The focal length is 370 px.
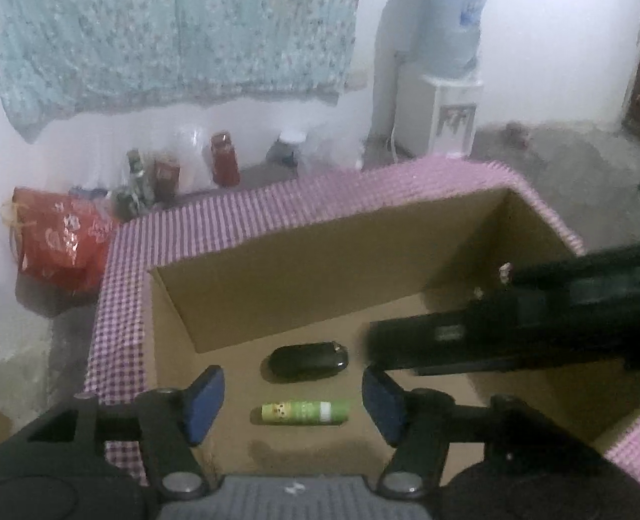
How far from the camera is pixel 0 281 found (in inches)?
26.86

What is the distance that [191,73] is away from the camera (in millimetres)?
1105

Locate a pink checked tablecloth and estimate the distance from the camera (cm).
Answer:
[250, 215], 44.7 cm

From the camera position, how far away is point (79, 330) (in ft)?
2.960

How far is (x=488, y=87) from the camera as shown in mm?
1555

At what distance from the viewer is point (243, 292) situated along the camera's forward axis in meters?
0.282

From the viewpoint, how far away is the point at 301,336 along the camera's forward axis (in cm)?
32.6

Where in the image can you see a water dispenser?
(445,110)

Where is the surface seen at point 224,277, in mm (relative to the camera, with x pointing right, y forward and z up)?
(-70, 265, -12)

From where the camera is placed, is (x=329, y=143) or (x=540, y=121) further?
(x=540, y=121)

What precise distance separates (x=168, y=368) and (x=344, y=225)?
6.21 inches

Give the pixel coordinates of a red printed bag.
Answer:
[54, 240]

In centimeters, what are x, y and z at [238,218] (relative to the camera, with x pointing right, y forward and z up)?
(-9.8, 44.4, 5.1)

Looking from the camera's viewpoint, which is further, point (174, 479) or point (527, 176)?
point (527, 176)

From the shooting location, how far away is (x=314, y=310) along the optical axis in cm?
32.4

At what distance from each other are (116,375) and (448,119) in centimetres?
142.3

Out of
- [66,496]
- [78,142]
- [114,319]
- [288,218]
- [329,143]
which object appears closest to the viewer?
[66,496]

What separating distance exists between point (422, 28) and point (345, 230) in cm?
131.4

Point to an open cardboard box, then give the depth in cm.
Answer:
[290, 265], 28.1 cm

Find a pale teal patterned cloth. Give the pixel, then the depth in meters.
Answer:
(170, 20), 0.948 meters

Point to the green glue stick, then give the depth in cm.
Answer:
(305, 413), 26.0 cm

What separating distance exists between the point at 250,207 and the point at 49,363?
841 mm

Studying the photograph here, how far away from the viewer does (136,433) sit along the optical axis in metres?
0.080
